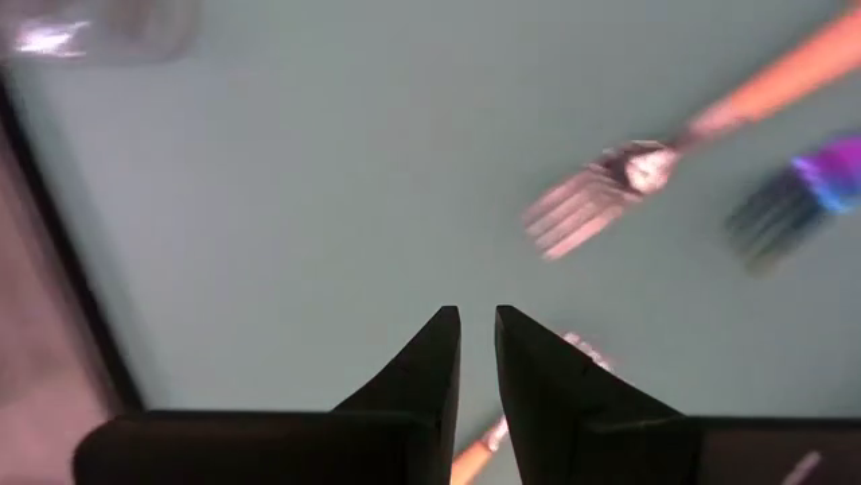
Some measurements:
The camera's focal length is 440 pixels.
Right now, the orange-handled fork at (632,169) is 120 mm from the gripper tips.
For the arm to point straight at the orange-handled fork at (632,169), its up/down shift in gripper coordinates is 23 mm up.
